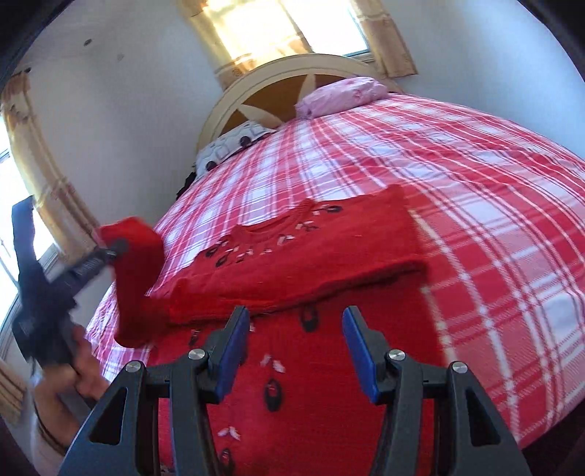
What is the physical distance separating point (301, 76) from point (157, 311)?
1.823m

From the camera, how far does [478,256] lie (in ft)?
0.561

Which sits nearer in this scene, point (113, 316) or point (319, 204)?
point (319, 204)

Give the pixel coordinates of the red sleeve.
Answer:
(135,278)

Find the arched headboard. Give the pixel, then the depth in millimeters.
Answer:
(277, 69), 1322 millimeters

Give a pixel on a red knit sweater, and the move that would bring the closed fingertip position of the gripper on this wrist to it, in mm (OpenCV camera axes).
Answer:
(329, 252), offset (39, -36, 136)

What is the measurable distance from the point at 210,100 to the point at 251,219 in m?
1.737

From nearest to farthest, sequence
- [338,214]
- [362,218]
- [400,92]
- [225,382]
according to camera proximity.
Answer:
[225,382] < [362,218] < [338,214] < [400,92]

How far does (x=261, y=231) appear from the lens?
403 millimetres

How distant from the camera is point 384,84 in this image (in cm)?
129.6

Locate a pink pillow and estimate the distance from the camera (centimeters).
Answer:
(343, 95), 110.1 centimeters

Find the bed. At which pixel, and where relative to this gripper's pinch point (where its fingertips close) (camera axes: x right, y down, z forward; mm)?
(475, 190), offset (260, -124, 109)

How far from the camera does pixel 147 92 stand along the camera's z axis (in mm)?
1373

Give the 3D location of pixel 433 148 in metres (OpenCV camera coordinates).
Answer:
(0.311, -0.232, 0.394)

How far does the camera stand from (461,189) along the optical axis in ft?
0.838

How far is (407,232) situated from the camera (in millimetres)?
226

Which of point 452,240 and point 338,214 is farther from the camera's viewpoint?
point 338,214

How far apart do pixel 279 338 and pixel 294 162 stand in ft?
1.895

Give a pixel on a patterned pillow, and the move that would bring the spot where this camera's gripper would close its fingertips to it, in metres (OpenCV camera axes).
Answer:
(234, 143), offset (-0.407, -0.758, 1.205)

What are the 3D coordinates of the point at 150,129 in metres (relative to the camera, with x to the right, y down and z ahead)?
(-1.416, -1.193, 1.619)

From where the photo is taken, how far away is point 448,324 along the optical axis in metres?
0.148

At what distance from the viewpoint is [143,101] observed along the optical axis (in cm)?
142.2

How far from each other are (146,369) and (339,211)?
318mm
